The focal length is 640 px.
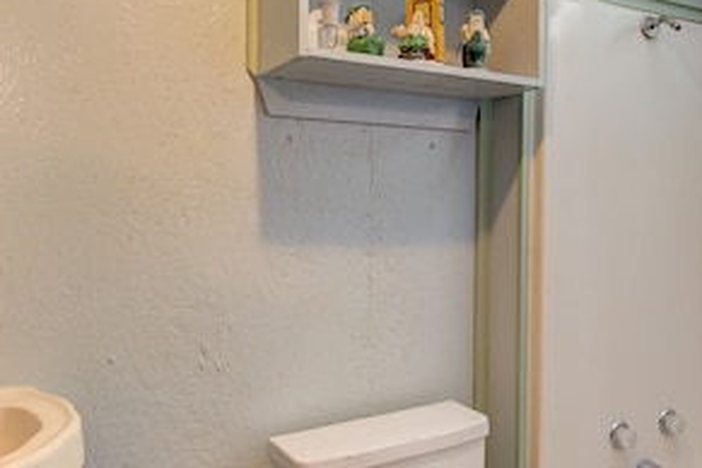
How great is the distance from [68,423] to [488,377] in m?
1.06

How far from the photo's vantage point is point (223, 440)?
151cm

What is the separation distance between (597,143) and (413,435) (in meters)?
0.93

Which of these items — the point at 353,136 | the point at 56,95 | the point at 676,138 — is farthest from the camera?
the point at 676,138

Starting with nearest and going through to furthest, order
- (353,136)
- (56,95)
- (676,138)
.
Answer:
(56,95)
(353,136)
(676,138)

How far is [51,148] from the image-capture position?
1330mm

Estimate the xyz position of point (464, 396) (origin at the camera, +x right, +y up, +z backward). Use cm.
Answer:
(32, -45, -178)

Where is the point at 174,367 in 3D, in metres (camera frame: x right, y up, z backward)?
(-0.38, -0.29, -1.46)

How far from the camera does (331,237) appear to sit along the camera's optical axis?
159 centimetres

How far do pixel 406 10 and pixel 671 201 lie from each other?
997mm

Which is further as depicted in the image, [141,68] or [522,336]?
[522,336]

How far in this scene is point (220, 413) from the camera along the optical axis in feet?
4.93

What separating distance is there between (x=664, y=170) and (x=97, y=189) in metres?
1.54

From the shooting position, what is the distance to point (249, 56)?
4.79 ft

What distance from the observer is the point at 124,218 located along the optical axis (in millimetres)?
1396

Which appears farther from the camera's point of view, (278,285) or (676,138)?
(676,138)

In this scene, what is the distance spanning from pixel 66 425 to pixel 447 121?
3.64ft

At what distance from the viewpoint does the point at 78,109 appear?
1.35 meters

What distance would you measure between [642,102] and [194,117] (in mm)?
1257

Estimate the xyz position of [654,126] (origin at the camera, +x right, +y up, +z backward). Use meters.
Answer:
(0.91, 0.32, -1.83)

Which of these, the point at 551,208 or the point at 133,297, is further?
the point at 551,208

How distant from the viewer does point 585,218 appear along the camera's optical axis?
172cm

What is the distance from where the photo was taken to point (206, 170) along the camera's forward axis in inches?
57.2
